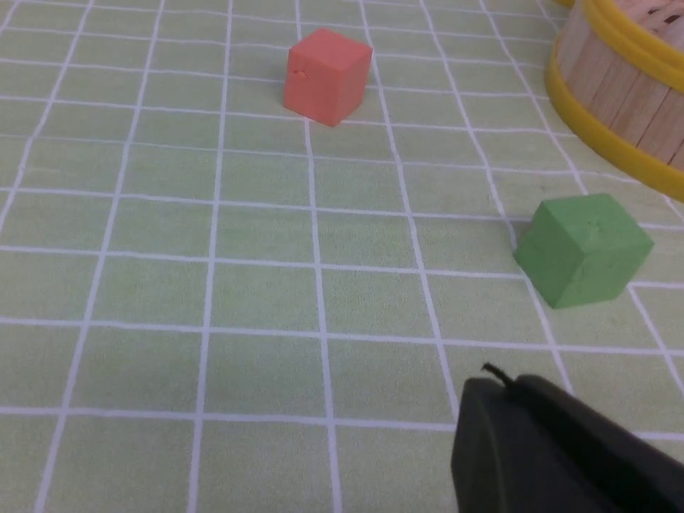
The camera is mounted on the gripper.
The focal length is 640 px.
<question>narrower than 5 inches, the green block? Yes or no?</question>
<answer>yes</answer>
